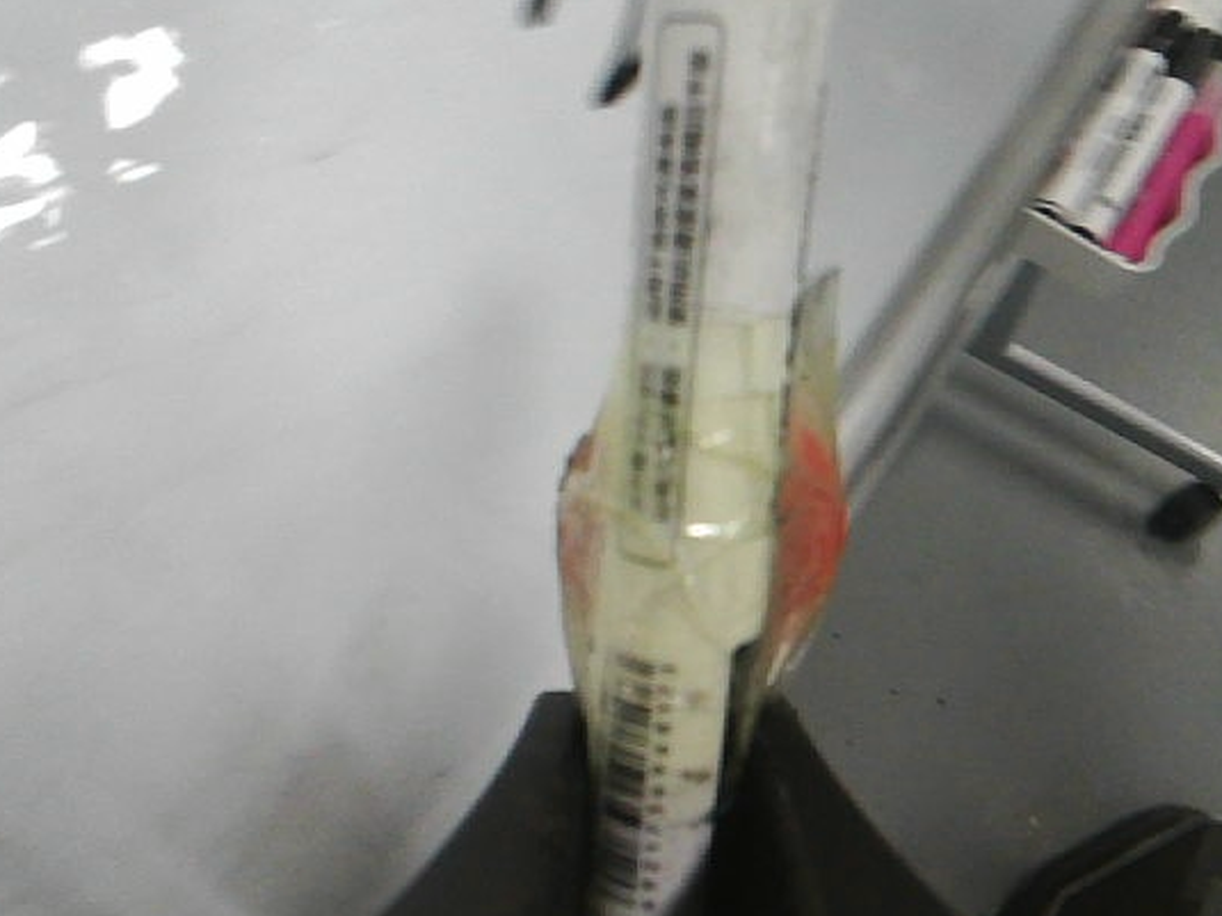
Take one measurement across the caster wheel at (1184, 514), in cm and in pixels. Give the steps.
True span ~ 6.9 cm
Edge pixels: (1161, 538), (1211, 488)
Span in pixels = sqrt((1211 - 1161)**2 + (538 - 488)**2) = 71 px
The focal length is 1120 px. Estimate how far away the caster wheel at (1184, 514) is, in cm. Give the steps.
Depth = focal length * true span / span in pixels = 1120 * 6.9 / 71 = 108.8 cm
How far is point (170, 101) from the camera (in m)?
0.17
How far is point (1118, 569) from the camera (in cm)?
114.4
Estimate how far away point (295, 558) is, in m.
0.19
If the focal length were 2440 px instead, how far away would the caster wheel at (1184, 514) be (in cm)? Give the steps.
Depth = focal length * true span / span in pixels = 2440 * 6.9 / 71 = 237.1 cm
